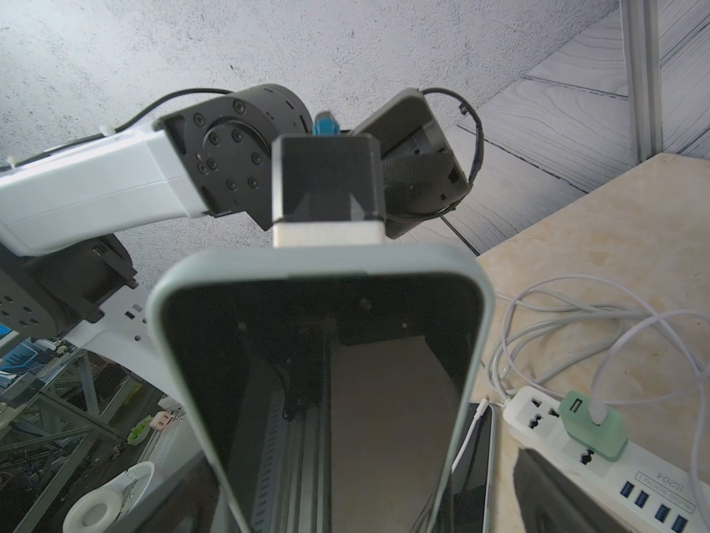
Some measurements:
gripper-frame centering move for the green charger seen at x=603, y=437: Right: 18 centimetres, down: 12 centimetres.
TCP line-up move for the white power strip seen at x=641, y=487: Right: 21 centimetres, down: 15 centimetres.
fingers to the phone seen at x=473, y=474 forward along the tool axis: 14 centimetres.
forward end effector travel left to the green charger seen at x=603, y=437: 10 centimetres.
